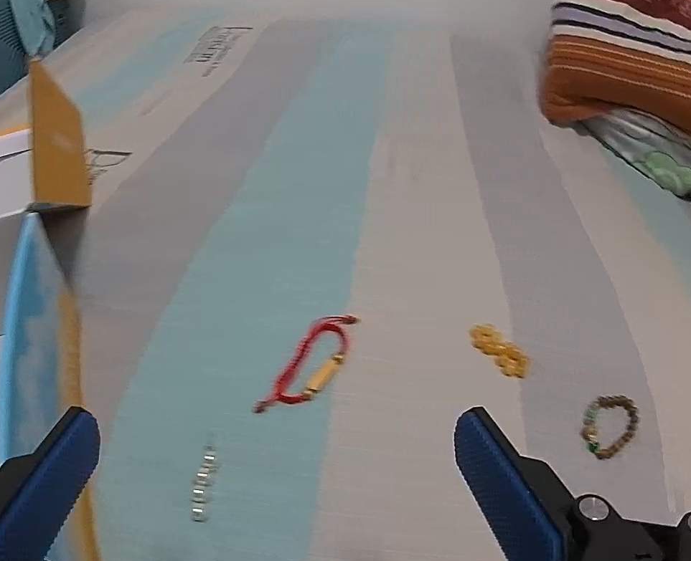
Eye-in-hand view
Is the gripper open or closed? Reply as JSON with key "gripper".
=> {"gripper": "open"}
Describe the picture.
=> Several small pieces of jewellery, including a red cord bracelet and a beaded one, lie on a striped sheet in front of a gripper, with a box at the left and folded or bundled fabric at the upper right.
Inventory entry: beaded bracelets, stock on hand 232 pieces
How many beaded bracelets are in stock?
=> There are 232 pieces in stock.
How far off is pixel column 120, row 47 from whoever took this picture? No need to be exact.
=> 85 centimeters
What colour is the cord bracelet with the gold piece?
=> Red
